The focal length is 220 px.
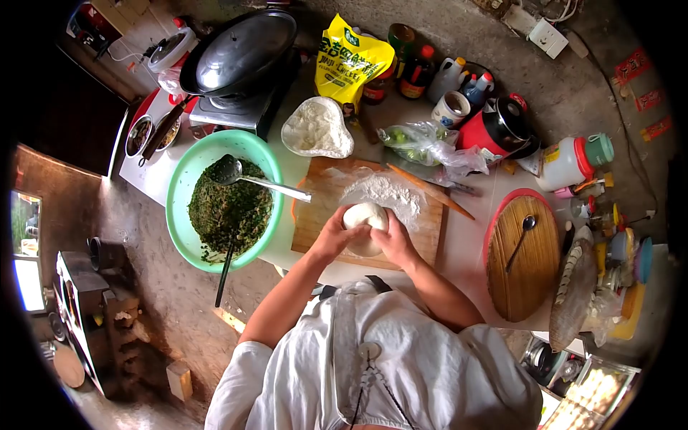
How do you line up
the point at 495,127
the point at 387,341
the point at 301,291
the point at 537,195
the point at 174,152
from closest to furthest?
1. the point at 387,341
2. the point at 301,291
3. the point at 495,127
4. the point at 537,195
5. the point at 174,152

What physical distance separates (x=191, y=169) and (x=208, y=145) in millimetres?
94

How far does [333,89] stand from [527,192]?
0.65 meters

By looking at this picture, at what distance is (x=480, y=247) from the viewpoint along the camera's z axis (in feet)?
1.94

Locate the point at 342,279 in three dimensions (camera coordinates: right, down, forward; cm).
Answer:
(-1.4, 18.4, 56.2)

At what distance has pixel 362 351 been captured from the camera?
0.22 m

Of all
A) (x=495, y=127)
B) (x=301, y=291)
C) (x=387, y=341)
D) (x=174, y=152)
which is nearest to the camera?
(x=387, y=341)

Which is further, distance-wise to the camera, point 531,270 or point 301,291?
point 531,270

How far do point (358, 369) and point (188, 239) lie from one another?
1.834 feet

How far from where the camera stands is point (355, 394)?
6.48 inches

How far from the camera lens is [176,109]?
35.9cm

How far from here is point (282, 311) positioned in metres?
0.32

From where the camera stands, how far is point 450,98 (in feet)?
1.93

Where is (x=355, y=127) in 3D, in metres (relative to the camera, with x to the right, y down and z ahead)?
(0.020, -0.243, 0.621)

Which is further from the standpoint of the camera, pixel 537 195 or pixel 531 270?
pixel 537 195

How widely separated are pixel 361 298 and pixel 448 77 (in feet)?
2.05

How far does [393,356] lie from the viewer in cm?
20.4

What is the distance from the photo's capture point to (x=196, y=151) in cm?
49.8

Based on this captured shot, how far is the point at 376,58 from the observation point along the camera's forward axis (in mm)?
413

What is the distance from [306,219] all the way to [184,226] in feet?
1.23

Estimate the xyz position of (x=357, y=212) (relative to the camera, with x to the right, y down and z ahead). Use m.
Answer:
(0.017, 0.004, 0.413)

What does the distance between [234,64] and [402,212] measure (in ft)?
1.92
